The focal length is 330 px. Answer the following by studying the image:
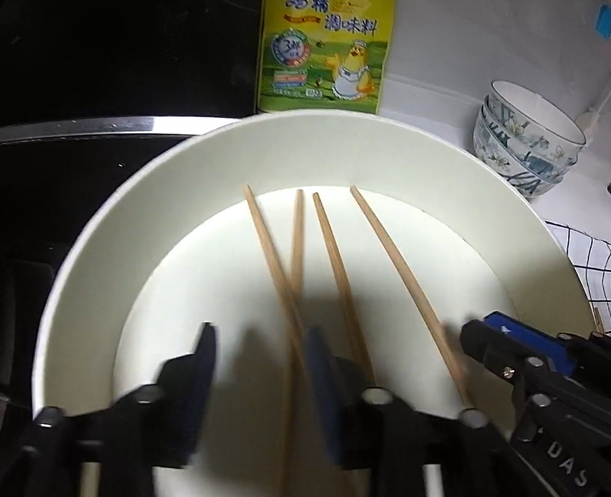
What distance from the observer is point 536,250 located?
0.610 feet

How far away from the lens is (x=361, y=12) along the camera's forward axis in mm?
251

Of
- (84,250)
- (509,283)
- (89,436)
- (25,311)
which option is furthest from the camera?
(509,283)

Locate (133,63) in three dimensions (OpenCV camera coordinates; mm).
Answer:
(-137, -155, 216)

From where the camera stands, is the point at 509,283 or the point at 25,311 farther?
the point at 509,283

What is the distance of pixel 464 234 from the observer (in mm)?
227

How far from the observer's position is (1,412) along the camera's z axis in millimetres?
91

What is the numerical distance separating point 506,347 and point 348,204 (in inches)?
5.39

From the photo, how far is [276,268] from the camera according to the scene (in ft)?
0.612

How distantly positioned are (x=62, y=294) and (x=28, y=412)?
0.078 metres

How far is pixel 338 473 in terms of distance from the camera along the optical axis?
0.135 m

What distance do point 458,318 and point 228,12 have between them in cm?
26.4

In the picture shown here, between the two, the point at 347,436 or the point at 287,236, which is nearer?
the point at 347,436

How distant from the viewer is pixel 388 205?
0.756ft

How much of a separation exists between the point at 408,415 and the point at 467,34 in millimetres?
370

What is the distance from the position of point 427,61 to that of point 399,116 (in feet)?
0.245

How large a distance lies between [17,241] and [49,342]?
0.526 feet

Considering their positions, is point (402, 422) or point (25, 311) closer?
point (402, 422)

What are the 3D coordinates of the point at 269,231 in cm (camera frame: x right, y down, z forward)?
(-2.2, -1.0, 20.0)

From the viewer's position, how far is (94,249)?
12.0 cm

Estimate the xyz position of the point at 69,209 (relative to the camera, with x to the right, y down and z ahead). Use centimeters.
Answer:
(-18.2, -3.1, 20.9)

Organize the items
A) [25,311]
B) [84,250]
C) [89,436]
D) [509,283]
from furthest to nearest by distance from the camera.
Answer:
[509,283]
[25,311]
[84,250]
[89,436]

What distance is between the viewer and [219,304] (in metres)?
0.170
